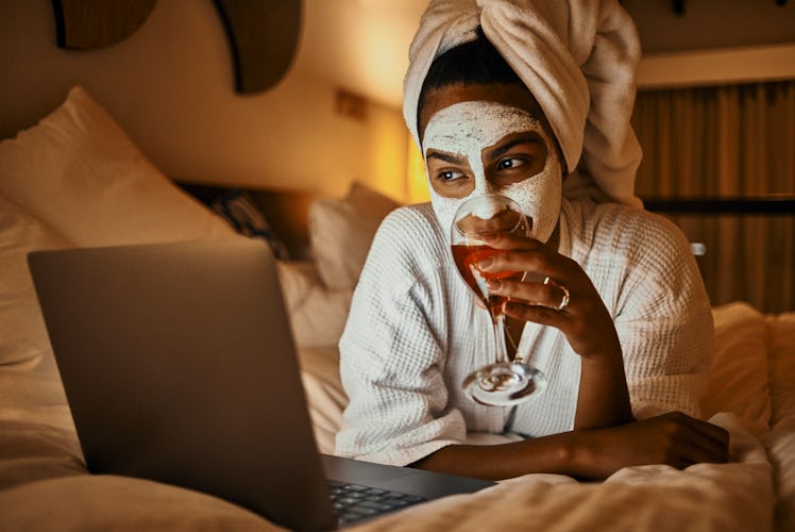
Operator: What's the physical length of the wine glass at (466,260) in mm?
Robot: 205 millimetres
Operator: Please report the distance between the lens and the wine glass at (466,260). (Unit: mm)
Robot: 1185 millimetres
Operator: What's the distance from my viewpoint to the laptop keyboard at (366,501) in mm?
Robot: 1071 millimetres
